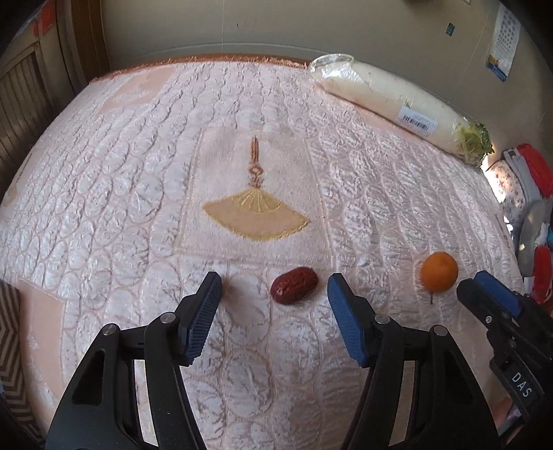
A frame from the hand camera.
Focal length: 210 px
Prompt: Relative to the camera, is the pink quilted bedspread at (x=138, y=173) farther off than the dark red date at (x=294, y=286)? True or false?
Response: True.

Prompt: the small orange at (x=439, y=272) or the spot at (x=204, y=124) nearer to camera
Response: Closer: the small orange at (x=439, y=272)

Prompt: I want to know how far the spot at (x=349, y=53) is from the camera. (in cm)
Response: Close to 42.3 centimeters.

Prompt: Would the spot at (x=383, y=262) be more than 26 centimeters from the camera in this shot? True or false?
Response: False.

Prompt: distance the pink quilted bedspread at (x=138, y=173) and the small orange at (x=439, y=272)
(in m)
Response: The distance is about 0.256 meters.

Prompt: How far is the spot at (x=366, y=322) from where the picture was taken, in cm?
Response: Depth: 7.3 centimeters.

